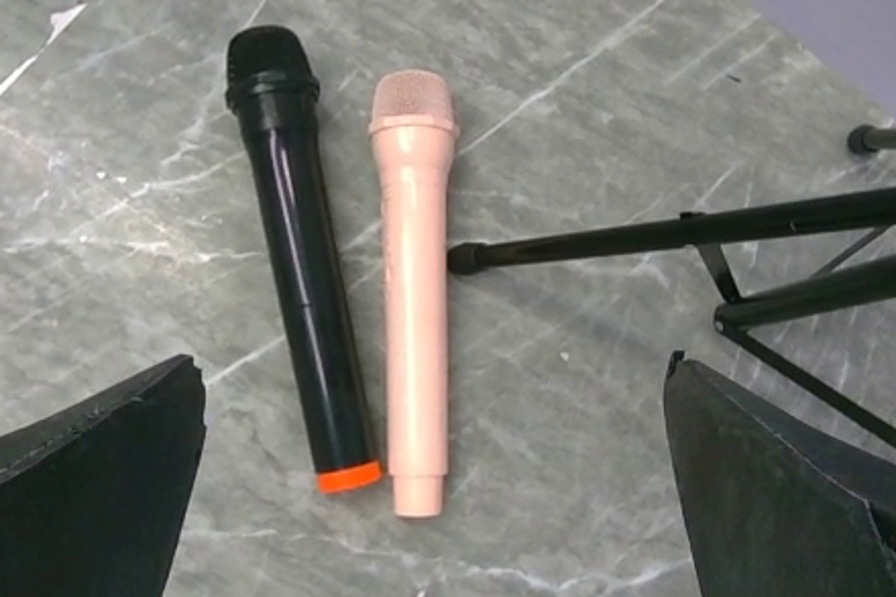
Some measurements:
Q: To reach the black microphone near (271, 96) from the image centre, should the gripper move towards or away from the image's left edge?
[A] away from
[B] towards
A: B
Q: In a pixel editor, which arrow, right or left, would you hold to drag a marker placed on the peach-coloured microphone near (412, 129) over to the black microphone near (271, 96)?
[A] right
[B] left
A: B
